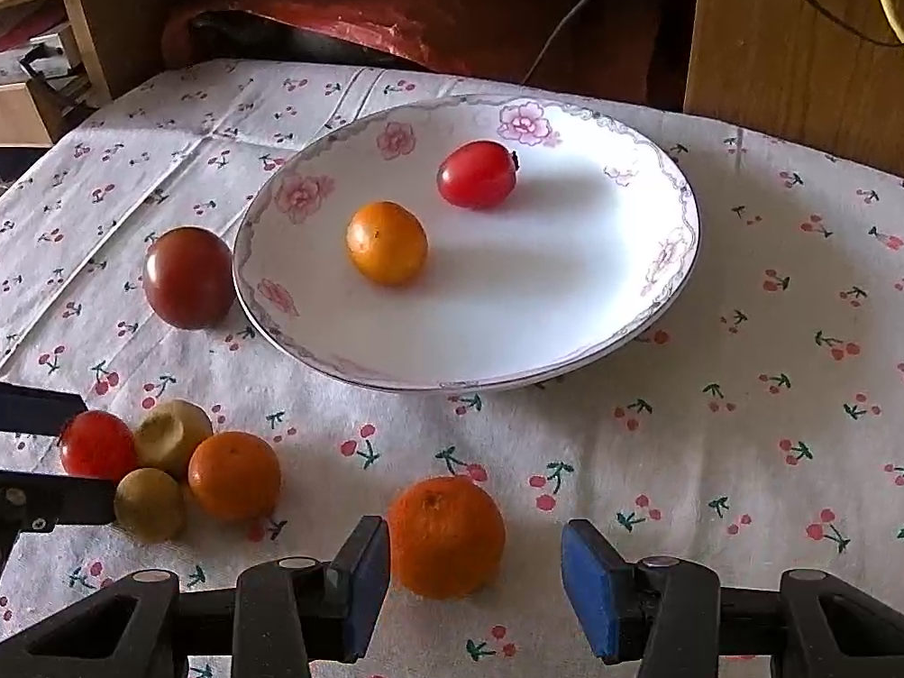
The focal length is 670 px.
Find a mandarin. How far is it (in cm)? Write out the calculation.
Pixel: (445, 536)
Endpoints: (442, 476), (453, 598)
Span in the image = sqrt((453 - 442)^2 + (598 - 476)^2) = 122 px
Real span ≈ 3.5 cm
Distance = focal length * real span / span in the image = 670 * 3.5 / 122 = 19.2 cm
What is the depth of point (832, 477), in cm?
20.2
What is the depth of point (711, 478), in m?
0.21
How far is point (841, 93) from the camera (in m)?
0.28
